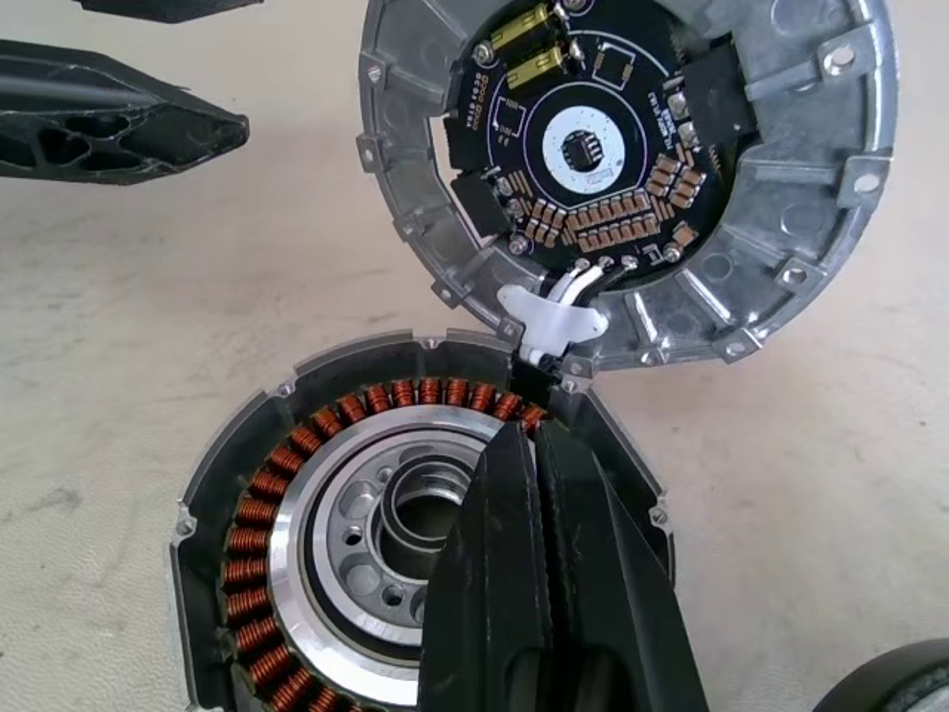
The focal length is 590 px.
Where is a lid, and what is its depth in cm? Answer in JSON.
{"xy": [663, 174], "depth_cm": 10.1}
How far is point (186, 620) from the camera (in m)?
0.095
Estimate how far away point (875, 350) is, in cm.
17.5
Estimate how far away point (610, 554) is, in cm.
6.6
